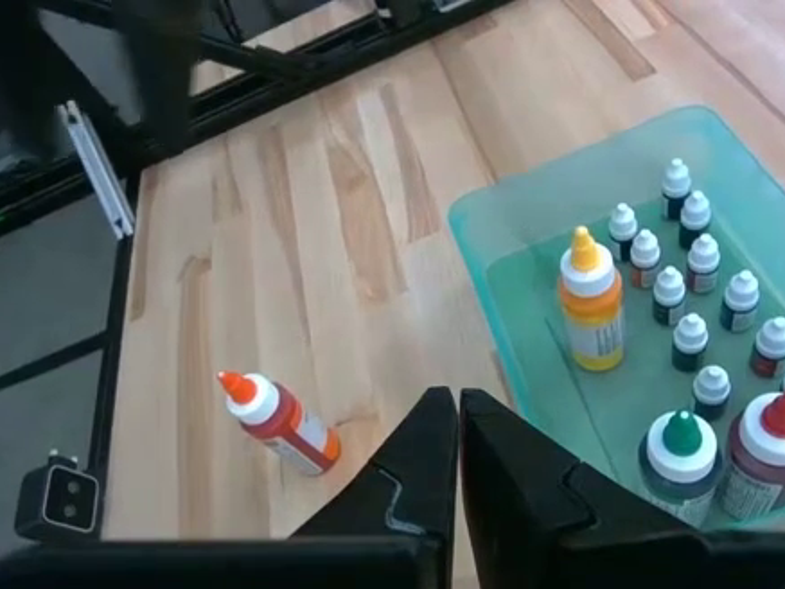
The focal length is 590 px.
Approaching the red-topped bottle at [771, 440] to sweep it over to the yellow-orange dropper bottle at [586, 300]: come at it from the right or left, in camera terms? Return JSON.
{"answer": "right"}

Would a robot be mistaken if it reported that the yellow-orange dropper bottle at [586, 300] appears left of the red-topped bottle at [771, 440] in the camera image? Return JSON.
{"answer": "no"}

If this image loads line by line from the top down, which of the yellow-orange dropper bottle at [586, 300] or the green-topped bottle at [676, 448] appears on screen first? Return JSON.
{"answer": "the yellow-orange dropper bottle"}

